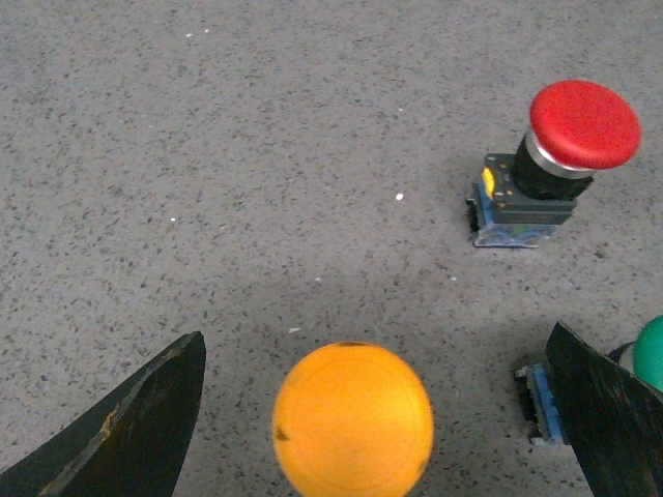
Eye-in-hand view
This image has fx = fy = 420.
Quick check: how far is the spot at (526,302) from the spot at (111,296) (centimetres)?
18.5 centimetres
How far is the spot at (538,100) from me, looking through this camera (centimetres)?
14.4 centimetres
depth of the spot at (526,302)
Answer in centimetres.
18.8 centimetres
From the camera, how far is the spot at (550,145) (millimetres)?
139 millimetres
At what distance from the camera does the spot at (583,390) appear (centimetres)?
8.5 centimetres
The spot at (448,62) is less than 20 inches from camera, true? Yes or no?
yes
